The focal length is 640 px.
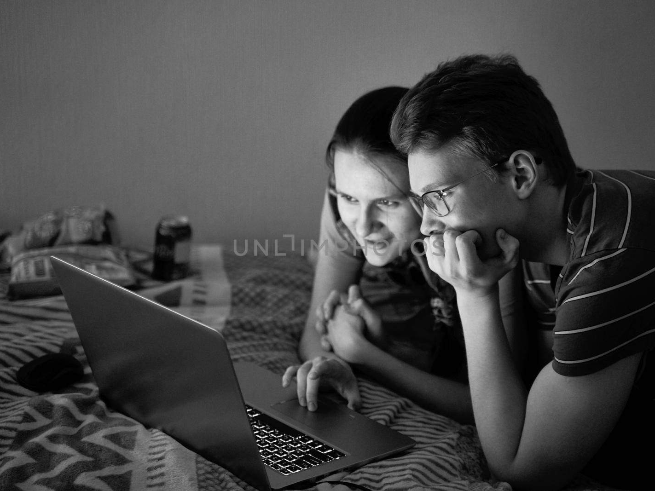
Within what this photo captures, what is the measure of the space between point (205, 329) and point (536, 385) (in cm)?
43

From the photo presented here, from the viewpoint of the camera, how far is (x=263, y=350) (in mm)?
1252

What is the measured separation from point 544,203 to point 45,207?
1.62 meters

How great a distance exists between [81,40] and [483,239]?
5.01 feet

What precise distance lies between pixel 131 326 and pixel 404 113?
46cm

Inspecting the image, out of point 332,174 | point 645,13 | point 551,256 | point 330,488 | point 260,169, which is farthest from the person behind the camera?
point 260,169

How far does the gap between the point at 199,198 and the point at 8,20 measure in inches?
29.0

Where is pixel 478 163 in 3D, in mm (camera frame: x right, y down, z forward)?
(201, -109, 845)

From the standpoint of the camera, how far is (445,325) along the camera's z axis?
1.19 m

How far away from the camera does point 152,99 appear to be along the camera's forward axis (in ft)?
6.58

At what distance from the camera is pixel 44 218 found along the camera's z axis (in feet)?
5.58

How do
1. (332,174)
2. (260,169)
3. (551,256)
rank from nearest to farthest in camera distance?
(551,256) → (332,174) → (260,169)

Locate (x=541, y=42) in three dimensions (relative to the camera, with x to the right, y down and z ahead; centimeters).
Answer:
(64, -61, 190)

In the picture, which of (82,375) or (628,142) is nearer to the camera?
(82,375)

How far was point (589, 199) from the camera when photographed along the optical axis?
0.82 metres

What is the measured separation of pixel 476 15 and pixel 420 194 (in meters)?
1.26

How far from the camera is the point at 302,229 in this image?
7.18ft

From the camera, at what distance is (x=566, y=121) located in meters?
1.94

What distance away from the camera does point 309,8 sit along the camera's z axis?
1985mm

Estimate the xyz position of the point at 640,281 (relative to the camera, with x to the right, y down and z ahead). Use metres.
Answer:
(0.36, 0.04, 0.74)

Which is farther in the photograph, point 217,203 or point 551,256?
point 217,203

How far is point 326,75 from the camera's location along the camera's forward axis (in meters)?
2.04

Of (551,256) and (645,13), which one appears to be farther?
(645,13)
